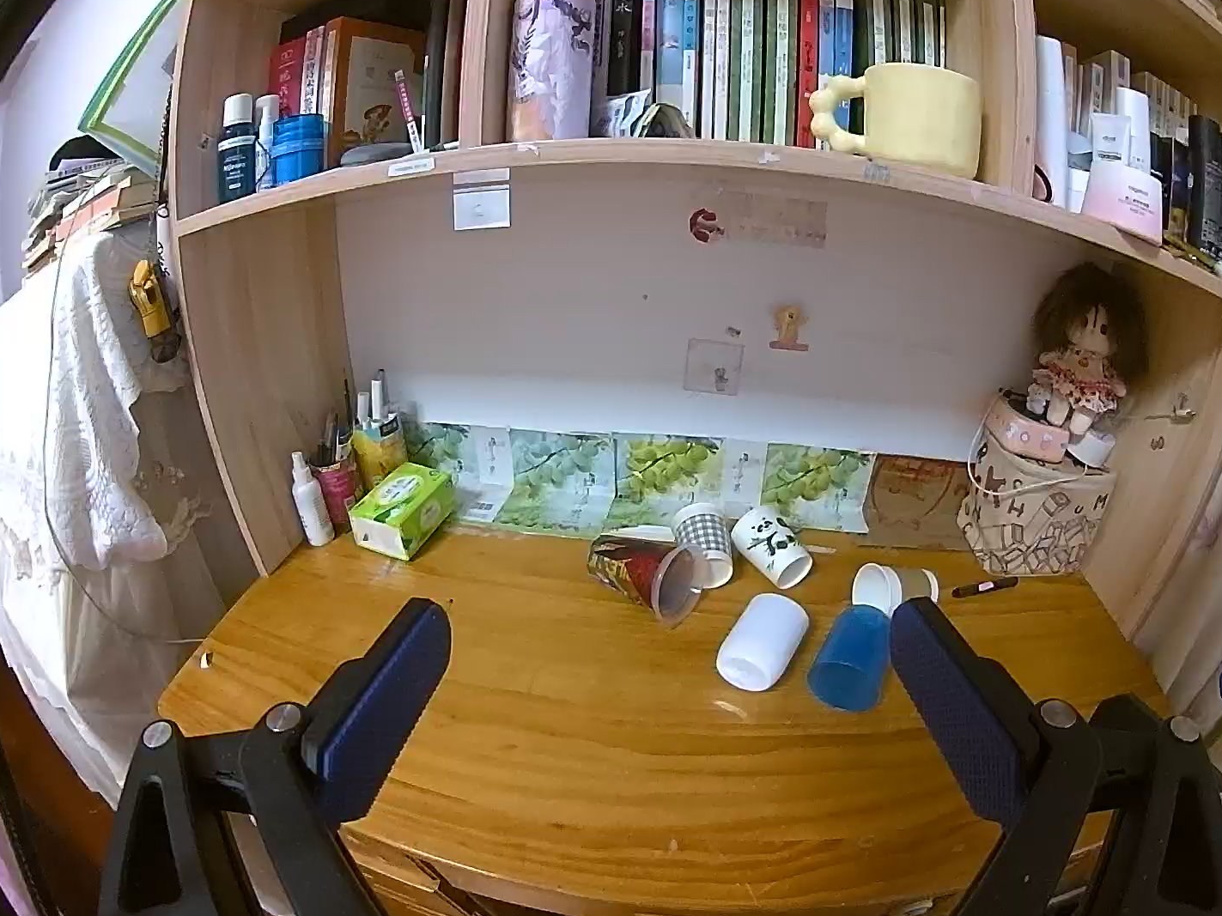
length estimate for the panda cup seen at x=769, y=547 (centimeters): 10
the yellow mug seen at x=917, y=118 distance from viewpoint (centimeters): 28
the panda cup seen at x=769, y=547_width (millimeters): 59
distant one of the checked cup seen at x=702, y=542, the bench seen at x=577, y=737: checked cup
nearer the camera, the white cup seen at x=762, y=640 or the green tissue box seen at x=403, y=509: white cup
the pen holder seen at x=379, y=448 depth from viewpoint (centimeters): 66
